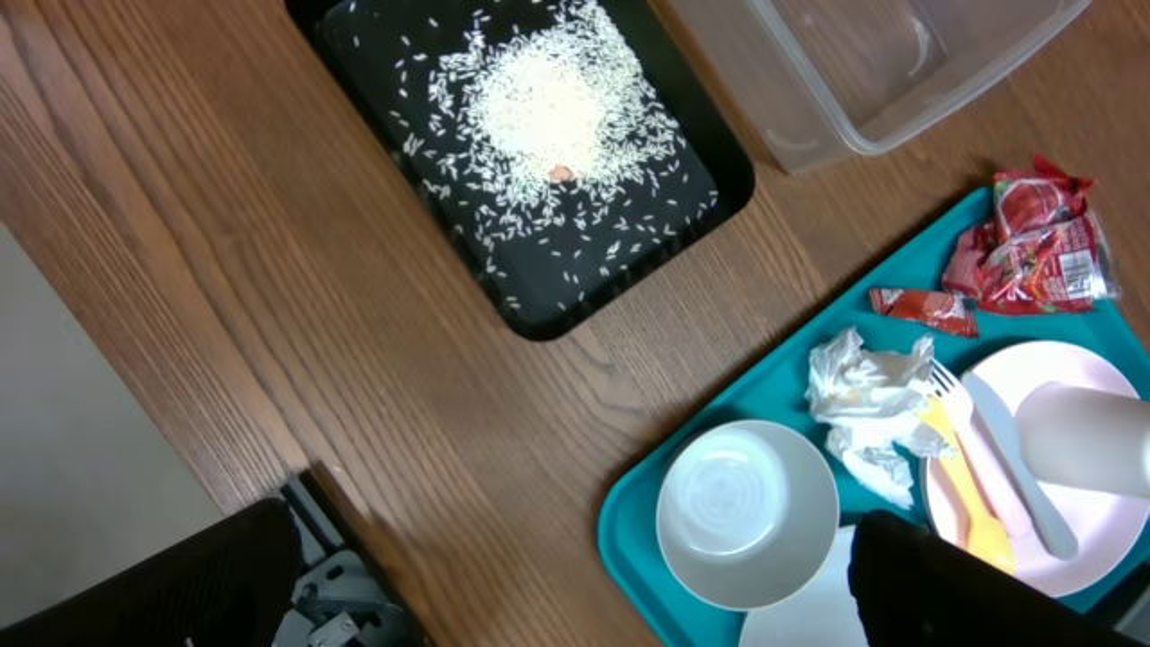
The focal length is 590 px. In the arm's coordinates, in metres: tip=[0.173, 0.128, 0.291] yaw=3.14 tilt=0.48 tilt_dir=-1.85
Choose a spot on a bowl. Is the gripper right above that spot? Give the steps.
Bowl: at (748, 495)
Spot straight below the gripper: (511, 376)
Offset right in the picture ~ 0.164 m
Offset up in the picture ~ -0.081 m
Picture right, in the arm's axes = (cos(yaw), sin(yaw)) = (cos(3.14), sin(3.14)) = (-1.000, 0.002)
Picture up, in the arm's axes = (-sin(yaw), cos(yaw)) = (-0.002, -1.000)
Move = offset right * picture right + offset up * picture up = 0.164 * (-1.000, 0.002) + (-0.081) * (-0.002, -1.000) = (-0.164, 0.081) m
New position = tip + move = (0.173, 0.128) + (-0.164, 0.081) = (0.009, 0.209) m
Distance to move = sqrt((-0.164)**2 + 0.081**2) = 0.183 m
Lined up (within 0.02 m)? 0.183 >= 0.02, so no
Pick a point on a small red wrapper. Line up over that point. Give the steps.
Small red wrapper: at (937, 308)
Spot straight below the gripper: (511, 376)
Offset right in the picture ~ 0.294 m
Offset up in the picture ~ 0.050 m
Picture right, in the arm's axes = (cos(yaw), sin(yaw)) = (cos(3.14), sin(3.14)) = (-1.000, 0.002)
Picture up, in the arm's axes = (-sin(yaw), cos(yaw)) = (-0.002, -1.000)
Move = offset right * picture right + offset up * picture up = 0.294 * (-1.000, 0.002) + 0.050 * (-0.002, -1.000) = (-0.294, -0.049) m
New position = tip + move = (0.173, 0.128) + (-0.294, -0.049) = (-0.121, 0.079) m
Distance to move = sqrt((-0.294)**2 + (-0.049)**2) = 0.298 m
Lined up already (within 0.02 m)? 0.298 >= 0.02, so no
